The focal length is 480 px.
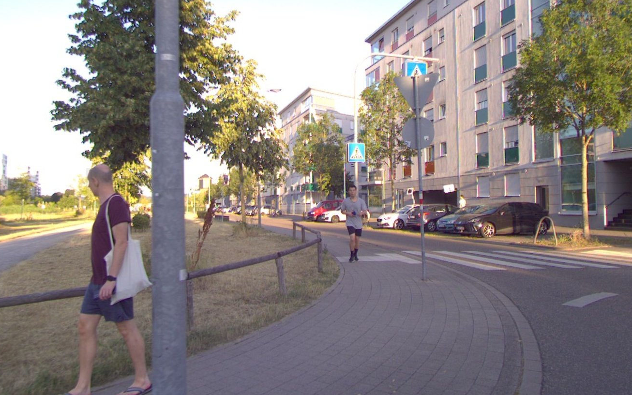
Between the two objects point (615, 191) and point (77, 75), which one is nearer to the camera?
point (77, 75)

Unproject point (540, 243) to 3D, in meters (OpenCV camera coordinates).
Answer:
(7.57, 1.48, 17.06)

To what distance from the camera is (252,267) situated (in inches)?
415

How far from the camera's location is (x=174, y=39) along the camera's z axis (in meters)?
2.25

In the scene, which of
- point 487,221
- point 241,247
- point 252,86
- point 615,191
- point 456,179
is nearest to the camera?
point 241,247

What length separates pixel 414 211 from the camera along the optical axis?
88.8ft

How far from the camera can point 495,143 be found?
32.0 metres

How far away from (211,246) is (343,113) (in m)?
62.8

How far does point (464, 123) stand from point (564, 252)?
72.9 feet

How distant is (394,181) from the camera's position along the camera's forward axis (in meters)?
45.2

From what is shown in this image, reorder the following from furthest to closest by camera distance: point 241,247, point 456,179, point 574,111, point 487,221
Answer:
point 456,179 → point 487,221 → point 574,111 → point 241,247

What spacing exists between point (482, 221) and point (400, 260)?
1090 centimetres

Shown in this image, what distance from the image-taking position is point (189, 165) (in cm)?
230

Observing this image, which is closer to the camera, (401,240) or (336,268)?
(336,268)

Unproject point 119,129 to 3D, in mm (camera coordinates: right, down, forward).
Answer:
(-2836, -937, 6684)

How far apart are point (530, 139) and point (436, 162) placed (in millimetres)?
9845

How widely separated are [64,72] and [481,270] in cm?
838

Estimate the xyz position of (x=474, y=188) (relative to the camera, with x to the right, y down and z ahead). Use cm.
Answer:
(1083, -63, 3416)

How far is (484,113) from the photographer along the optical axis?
108ft

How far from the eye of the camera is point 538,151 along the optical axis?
1130 inches

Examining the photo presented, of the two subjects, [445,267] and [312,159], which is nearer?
[445,267]

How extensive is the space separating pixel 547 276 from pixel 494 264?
5.60 ft

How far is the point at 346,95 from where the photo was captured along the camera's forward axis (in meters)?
76.7
